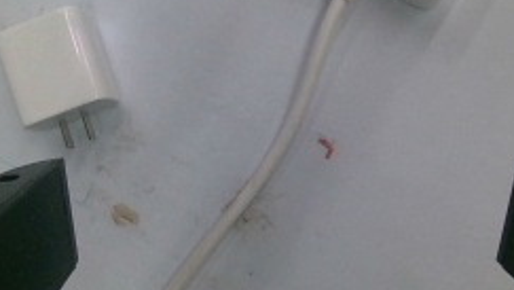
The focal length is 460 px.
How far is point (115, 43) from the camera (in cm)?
24.4
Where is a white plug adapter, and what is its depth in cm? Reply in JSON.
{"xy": [53, 56], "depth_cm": 22.2}
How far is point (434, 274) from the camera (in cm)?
23.1
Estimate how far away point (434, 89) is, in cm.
22.8
